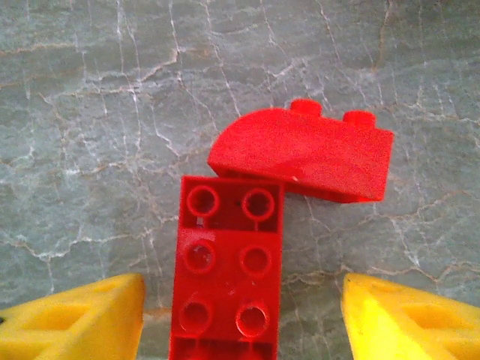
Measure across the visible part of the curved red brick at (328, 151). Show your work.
True span ≈ 4.4 cm
Opposite edges: (225, 129), (388, 165)
Apparent span = √((388 - 225)² + (165 - 129)²) = 167 px
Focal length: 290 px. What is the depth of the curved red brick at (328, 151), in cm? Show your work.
Depth = focal length × true span / apparent span = 290 × 4.4 / 167 = 7.6 cm
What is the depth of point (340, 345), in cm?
10.1
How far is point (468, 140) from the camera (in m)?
0.108
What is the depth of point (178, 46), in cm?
11.5
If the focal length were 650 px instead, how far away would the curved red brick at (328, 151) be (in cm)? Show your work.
Depth = focal length × true span / apparent span = 650 × 4.4 / 167 = 17.1 cm
